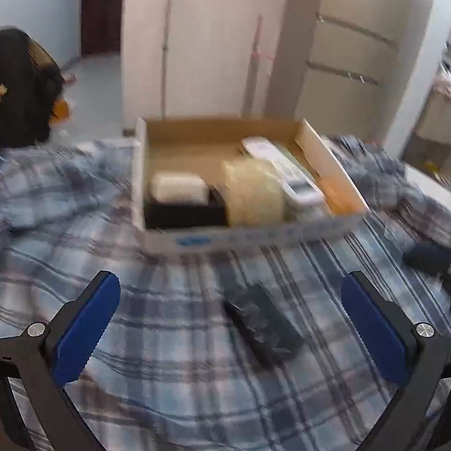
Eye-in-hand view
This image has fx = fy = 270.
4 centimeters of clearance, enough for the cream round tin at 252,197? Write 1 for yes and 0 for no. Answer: 0
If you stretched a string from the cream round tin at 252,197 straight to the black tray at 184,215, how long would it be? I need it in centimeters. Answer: roughly 5.9 centimeters
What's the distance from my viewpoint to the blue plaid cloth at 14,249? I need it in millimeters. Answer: roughly 190 millimeters
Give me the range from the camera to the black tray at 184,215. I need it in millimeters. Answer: roughly 220 millimeters
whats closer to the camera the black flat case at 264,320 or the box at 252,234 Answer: the black flat case
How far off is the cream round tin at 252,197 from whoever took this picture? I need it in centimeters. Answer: roughly 22.0 centimeters
